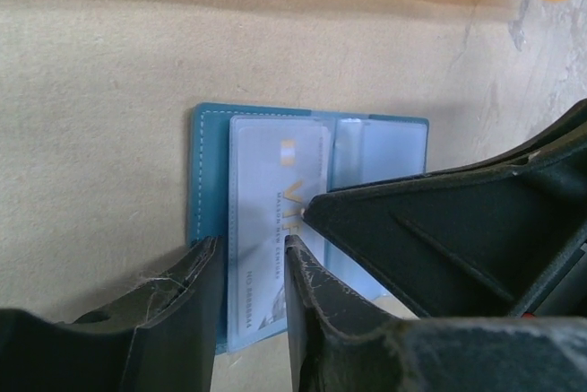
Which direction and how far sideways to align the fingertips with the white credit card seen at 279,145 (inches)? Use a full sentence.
The horizontal offset in the image from the tool tip to the white credit card seen at 279,145 is 0.4 inches to the right.
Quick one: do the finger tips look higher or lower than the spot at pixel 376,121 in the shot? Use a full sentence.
In the shot, the finger tips appear lower than the spot at pixel 376,121.
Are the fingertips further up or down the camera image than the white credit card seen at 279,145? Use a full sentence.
In the camera image, the fingertips appear further down.
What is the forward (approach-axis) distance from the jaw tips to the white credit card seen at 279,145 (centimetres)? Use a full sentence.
Counting only the direction the gripper points, the white credit card seen at 279,145 is ahead of the jaw tips by 3.8 centimetres.
